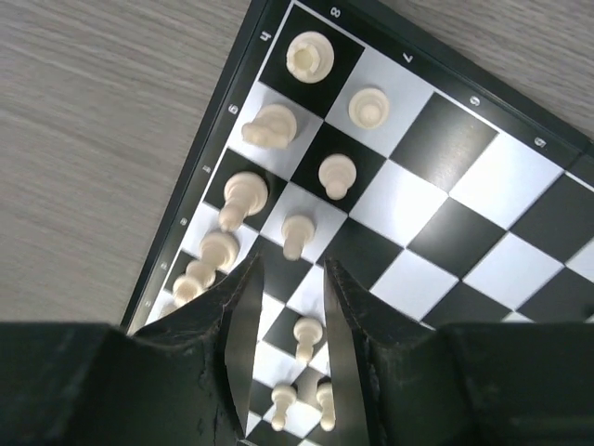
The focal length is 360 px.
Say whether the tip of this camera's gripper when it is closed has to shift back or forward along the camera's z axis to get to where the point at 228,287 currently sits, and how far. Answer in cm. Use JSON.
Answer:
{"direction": "back", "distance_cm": 4.3}

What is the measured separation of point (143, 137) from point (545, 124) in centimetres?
18.0

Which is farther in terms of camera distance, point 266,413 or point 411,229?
point 266,413

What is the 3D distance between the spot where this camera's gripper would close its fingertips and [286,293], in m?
0.05

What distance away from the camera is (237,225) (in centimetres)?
14.3

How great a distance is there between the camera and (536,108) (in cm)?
14.0

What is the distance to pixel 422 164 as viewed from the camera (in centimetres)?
15.3

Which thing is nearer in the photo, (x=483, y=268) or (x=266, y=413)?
(x=483, y=268)

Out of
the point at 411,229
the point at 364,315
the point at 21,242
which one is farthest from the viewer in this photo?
the point at 21,242

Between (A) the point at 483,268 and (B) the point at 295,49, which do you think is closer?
(B) the point at 295,49

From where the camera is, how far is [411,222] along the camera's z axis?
16.5 centimetres

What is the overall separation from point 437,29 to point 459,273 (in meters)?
0.11

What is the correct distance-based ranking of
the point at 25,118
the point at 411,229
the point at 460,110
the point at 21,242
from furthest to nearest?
1. the point at 21,242
2. the point at 25,118
3. the point at 411,229
4. the point at 460,110

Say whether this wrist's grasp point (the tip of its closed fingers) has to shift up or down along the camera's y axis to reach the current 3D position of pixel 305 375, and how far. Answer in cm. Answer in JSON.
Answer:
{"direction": "down", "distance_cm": 7.4}

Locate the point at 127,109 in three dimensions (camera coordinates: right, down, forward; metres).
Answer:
(-0.084, -0.056, 0.178)

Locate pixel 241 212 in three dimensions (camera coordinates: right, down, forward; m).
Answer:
(-0.023, -0.004, 0.145)

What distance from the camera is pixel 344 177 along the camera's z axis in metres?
0.15

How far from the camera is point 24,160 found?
200 mm

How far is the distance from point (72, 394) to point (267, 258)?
0.504 feet

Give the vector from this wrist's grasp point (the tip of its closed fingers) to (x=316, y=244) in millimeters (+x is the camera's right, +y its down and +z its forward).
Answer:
(12, -7, 28)

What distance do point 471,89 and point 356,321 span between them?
10.7cm

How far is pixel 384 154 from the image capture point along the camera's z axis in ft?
0.50

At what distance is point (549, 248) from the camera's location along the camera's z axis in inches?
6.35

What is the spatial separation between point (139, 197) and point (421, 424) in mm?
191

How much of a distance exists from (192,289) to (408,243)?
0.324 ft

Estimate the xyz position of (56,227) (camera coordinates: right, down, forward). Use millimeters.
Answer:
(-146, 3, 217)

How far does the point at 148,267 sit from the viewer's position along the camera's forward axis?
0.20m
